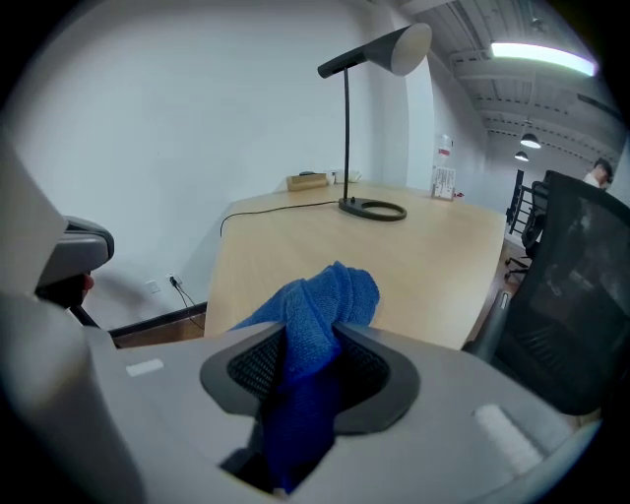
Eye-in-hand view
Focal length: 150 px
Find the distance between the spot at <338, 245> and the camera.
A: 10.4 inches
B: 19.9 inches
A
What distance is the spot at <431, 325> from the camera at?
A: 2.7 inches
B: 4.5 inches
B
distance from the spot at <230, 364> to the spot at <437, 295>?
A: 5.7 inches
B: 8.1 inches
B
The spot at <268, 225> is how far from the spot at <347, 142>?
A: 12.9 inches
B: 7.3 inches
A
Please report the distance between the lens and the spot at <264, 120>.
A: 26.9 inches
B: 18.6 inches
A
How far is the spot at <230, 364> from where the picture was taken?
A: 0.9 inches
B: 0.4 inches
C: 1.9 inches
C
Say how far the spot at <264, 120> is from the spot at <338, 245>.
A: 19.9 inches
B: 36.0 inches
B
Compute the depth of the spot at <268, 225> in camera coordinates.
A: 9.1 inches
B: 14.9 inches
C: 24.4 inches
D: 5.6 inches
B
